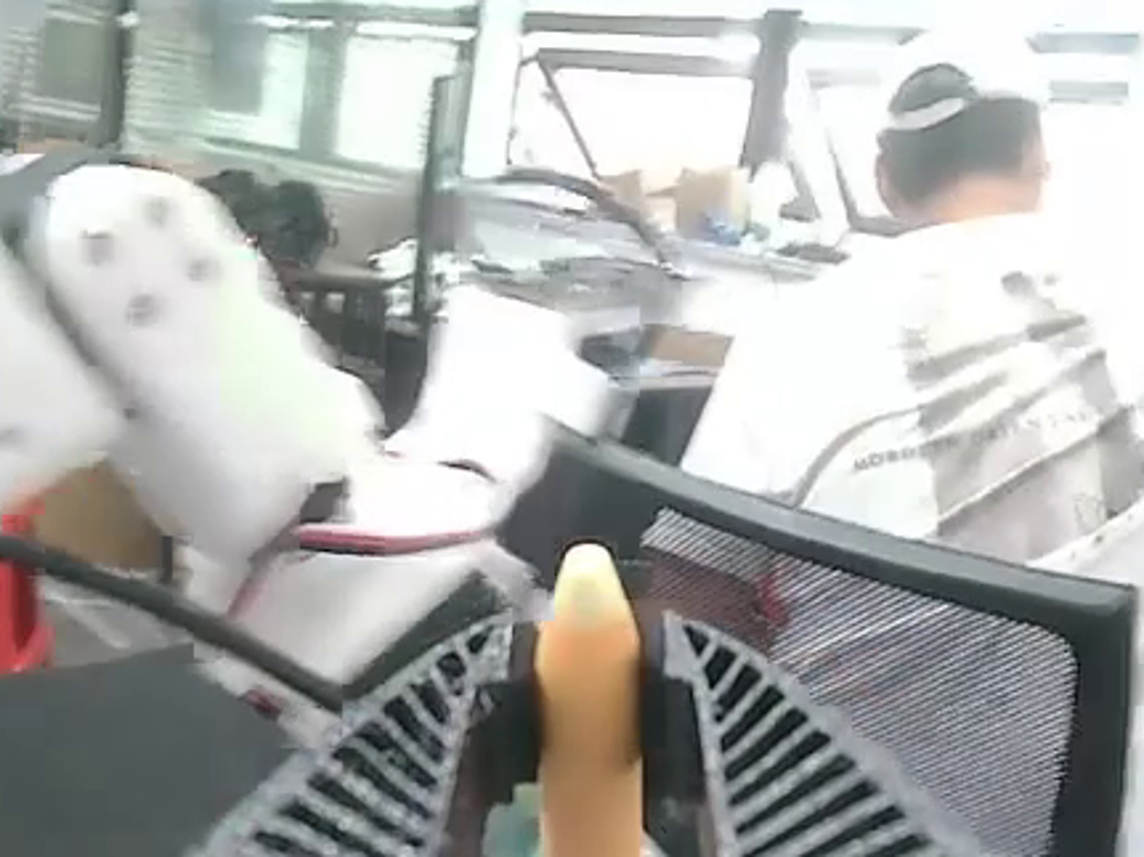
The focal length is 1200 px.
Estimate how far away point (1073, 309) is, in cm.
84.2
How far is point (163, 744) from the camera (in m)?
0.641
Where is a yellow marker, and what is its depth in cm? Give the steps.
Pixel: (590, 643)
Edge pixels: (542, 816), (640, 815)
Size in pixels = sqrt((640 - 542)^2 + (816 - 815)^2) = 98 px
Actual size ≈ 1.1 cm
Depth = focal length * actual size / size in pixels = 1200 * 1.1 / 98 = 13.5 cm
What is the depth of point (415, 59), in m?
3.604
